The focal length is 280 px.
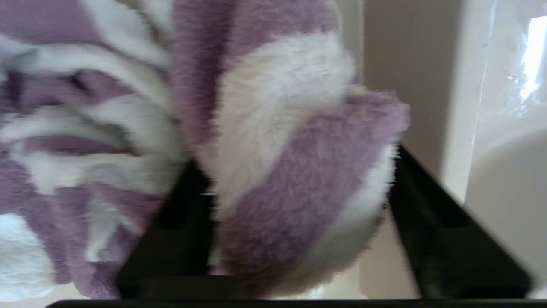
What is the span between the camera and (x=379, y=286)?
0.171m

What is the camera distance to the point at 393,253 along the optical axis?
0.152 m

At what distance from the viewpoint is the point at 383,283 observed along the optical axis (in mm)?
165

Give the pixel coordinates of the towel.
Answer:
(274, 128)
